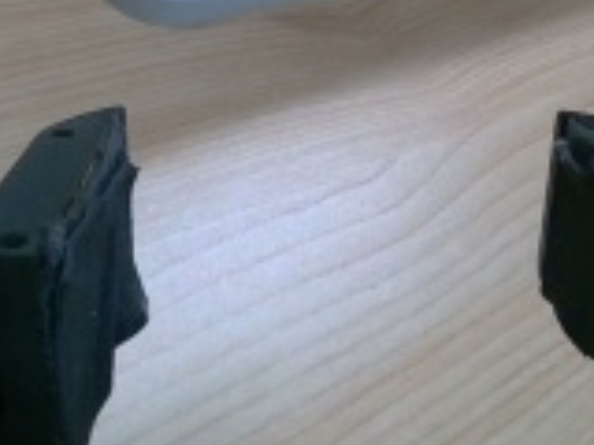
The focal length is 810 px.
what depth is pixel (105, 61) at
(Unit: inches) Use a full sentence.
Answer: The z-distance from the camera to pixel (105, 61) is 8.3 in.
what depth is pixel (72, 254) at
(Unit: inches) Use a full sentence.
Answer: The z-distance from the camera to pixel (72, 254) is 3.1 in.
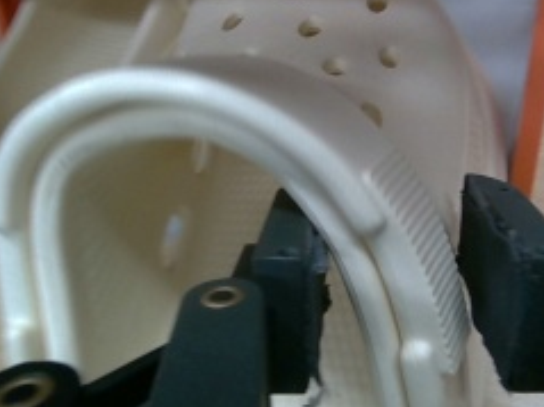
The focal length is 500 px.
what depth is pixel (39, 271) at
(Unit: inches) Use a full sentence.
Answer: The z-distance from the camera to pixel (39, 271) is 4.3 in.
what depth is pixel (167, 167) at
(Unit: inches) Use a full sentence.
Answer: The z-distance from the camera to pixel (167, 167) is 5.9 in.
